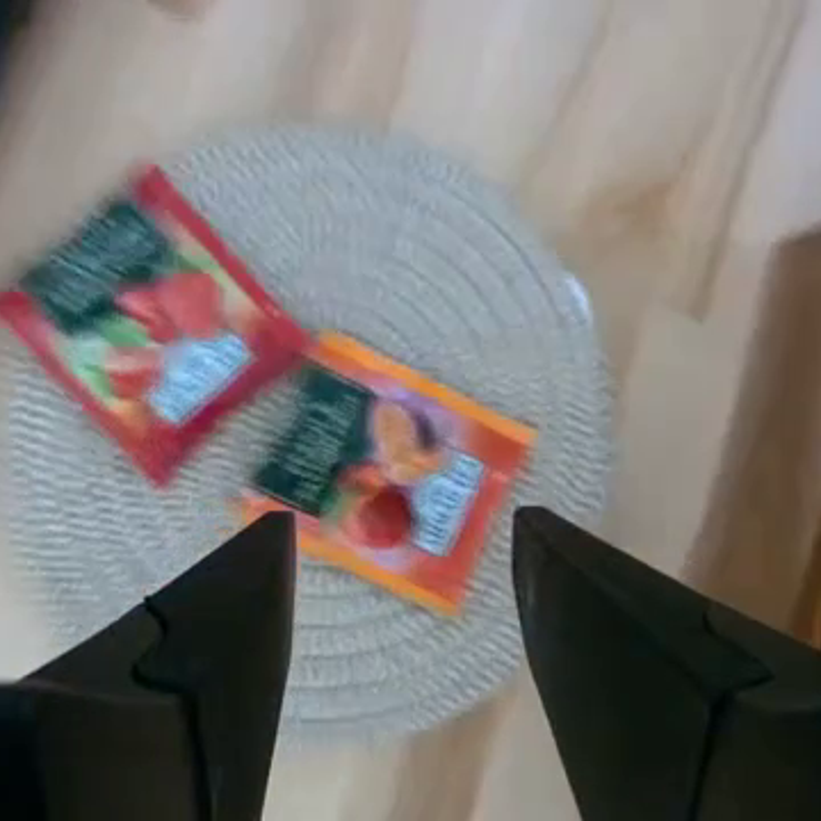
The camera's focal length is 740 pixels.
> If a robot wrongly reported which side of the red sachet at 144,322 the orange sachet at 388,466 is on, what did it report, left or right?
Left.
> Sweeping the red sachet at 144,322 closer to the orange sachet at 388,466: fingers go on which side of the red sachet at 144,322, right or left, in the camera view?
Left.
